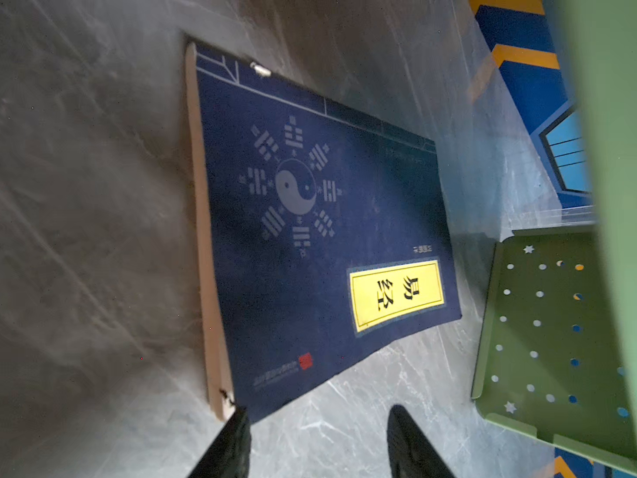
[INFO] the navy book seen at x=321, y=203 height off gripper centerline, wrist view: 42 mm up
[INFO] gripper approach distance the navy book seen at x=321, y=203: 86 mm
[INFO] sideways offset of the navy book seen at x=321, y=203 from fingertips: 2 mm right
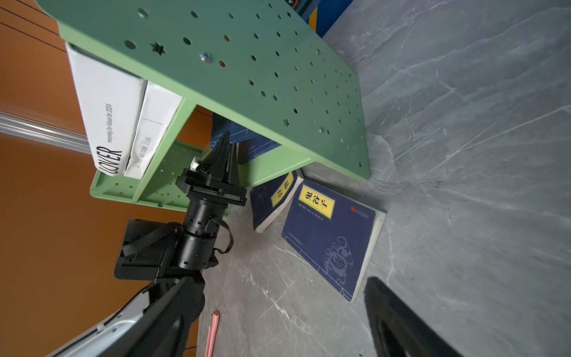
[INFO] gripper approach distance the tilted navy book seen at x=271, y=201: 347 mm
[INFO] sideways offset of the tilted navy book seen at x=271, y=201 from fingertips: 13 mm left
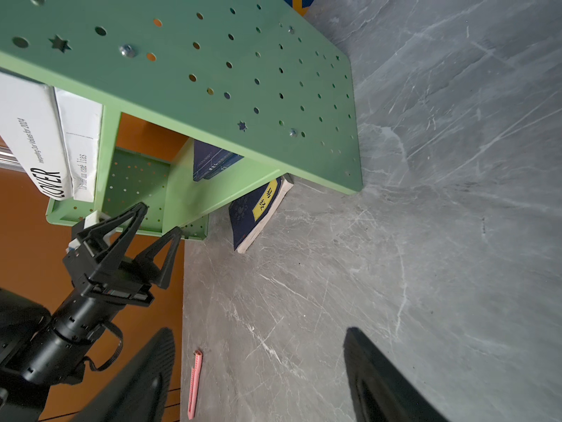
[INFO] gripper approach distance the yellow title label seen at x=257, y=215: 346 mm
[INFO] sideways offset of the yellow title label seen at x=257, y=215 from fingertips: 4 mm right
